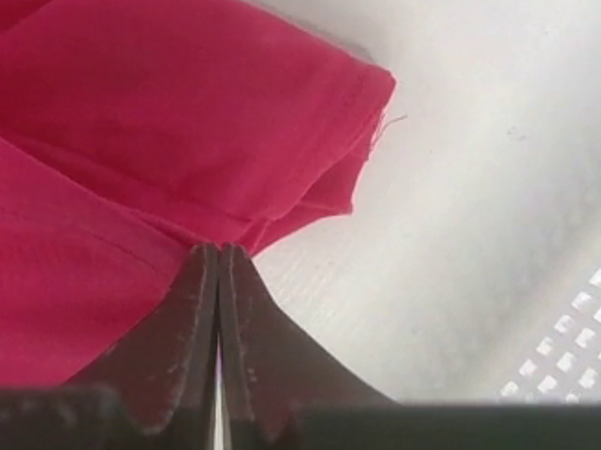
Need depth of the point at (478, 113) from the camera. 10.2 inches.
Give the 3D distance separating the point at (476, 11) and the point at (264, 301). 6.7 inches.
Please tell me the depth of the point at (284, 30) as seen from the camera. 8.5 inches.
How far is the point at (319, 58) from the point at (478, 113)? 2.7 inches.
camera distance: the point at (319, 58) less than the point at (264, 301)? No.
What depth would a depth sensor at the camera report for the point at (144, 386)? 3.2 inches.
